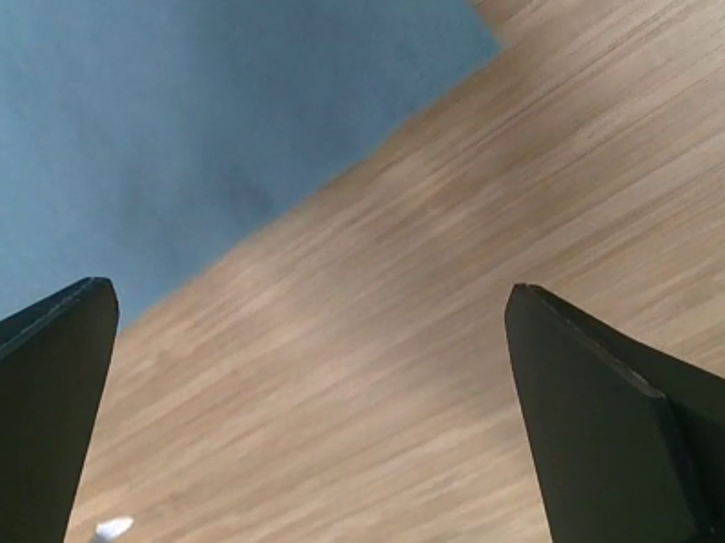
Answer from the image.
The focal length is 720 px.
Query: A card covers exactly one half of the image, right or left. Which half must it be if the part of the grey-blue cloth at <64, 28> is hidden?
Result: left
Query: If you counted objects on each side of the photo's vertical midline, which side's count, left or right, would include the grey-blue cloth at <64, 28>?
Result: left
